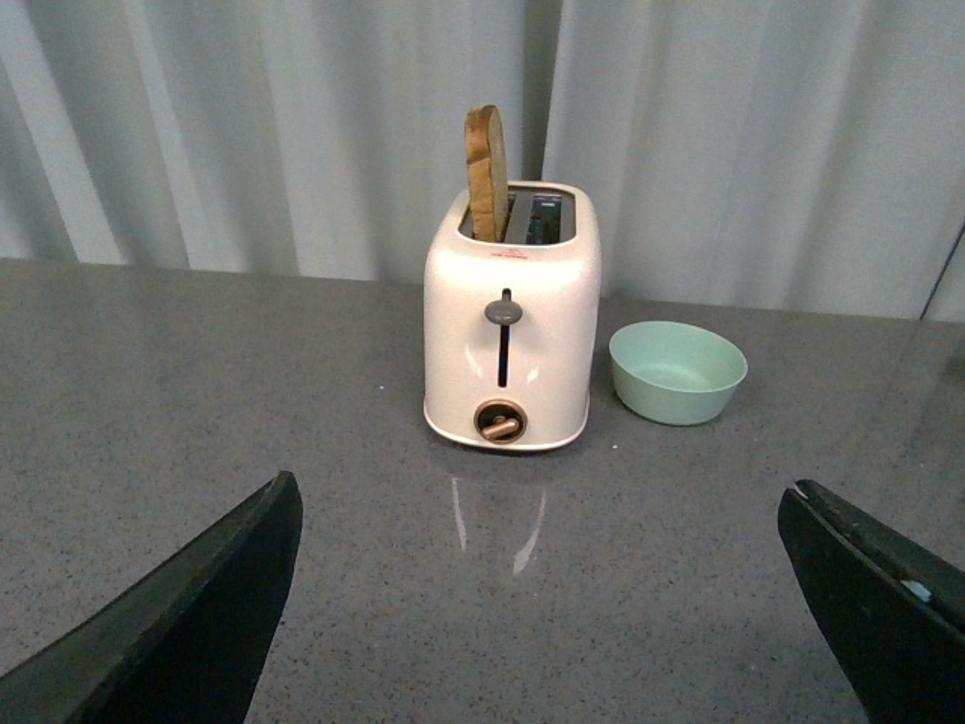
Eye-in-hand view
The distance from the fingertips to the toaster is 28.5 centimetres.
